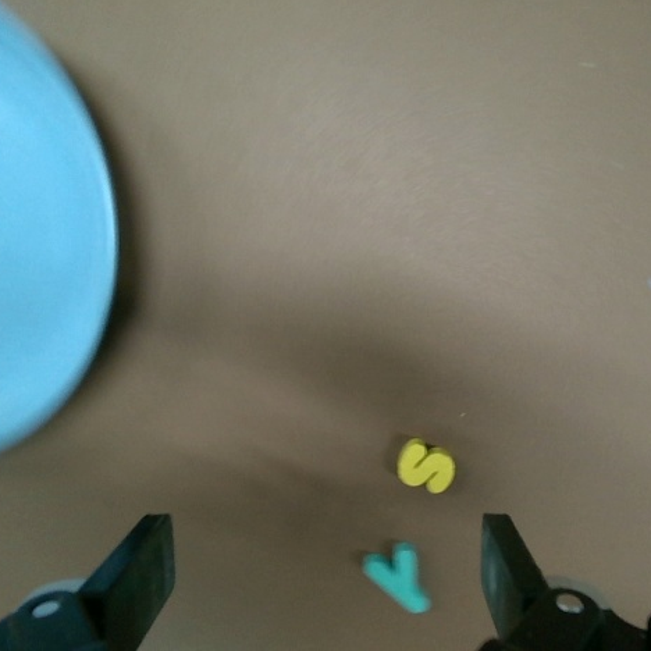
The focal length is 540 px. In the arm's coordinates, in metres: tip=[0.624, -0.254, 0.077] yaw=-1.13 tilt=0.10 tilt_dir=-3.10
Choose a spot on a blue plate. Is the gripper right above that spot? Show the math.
Blue plate: pixel (10, 167)
Spot straight below the gripper: (346, 425)
Gap right in the image ≈ -0.140 m
Gap up in the image ≈ 0.118 m
Image right, in the arm's axes = (cos(yaw), sin(yaw)) = (cos(-1.13), sin(-1.13)) = (0.427, -0.904)
Image up, in the arm's axes = (-sin(yaw), cos(yaw)) = (0.904, 0.427)
Move = gap right × image right + gap up × image up = -0.140 × (0.427, -0.904) + 0.118 × (0.904, 0.427) = (0.047, 0.177) m
New position = tip + move = (0.624, -0.254) + (0.047, 0.177) = (0.671, -0.077) m
Distance to move = √(0.047² + 0.177²) = 0.183 m
Lined up (within 0.02 m)? 0.183 ≥ 0.02, so no
